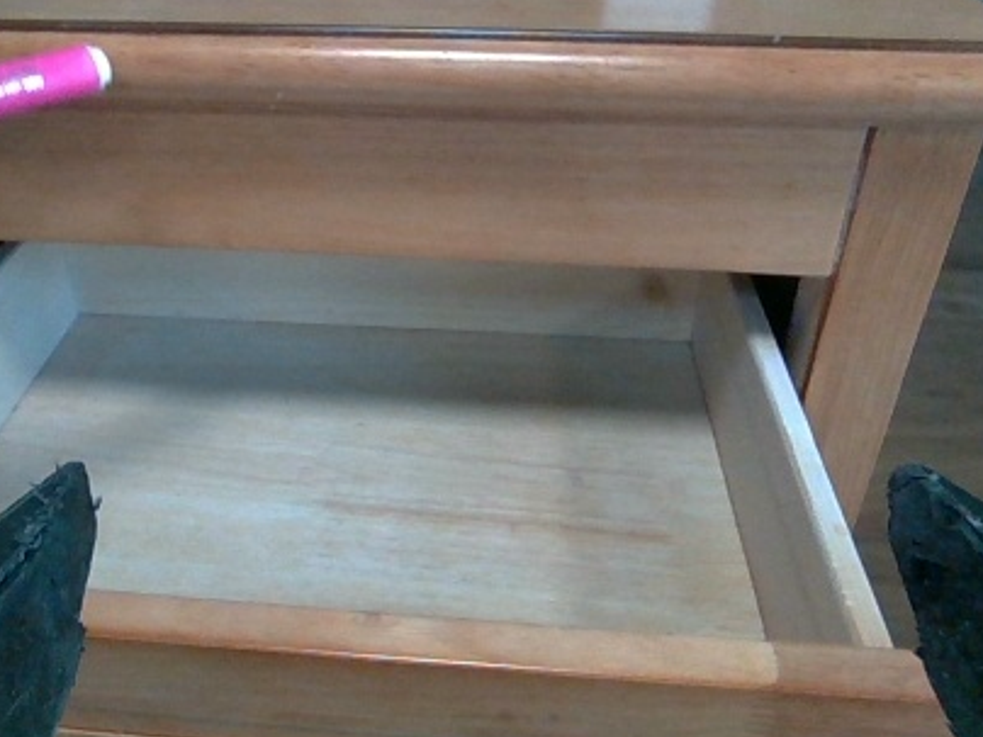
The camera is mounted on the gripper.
In the wrist view, how should the gripper be shifted to sit in line with the drawer at 487,533? No need to be exact.
Right: 3 cm, then down: 22 cm
Determine the axial distance between the fingertips and the drawer at 487,533. No need to be exact.
Approximately 21 cm
